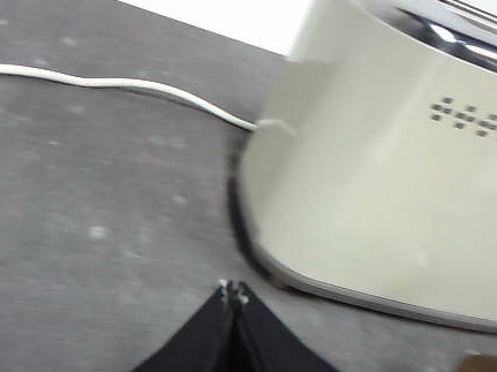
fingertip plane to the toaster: 145 millimeters.
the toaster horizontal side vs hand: Right.
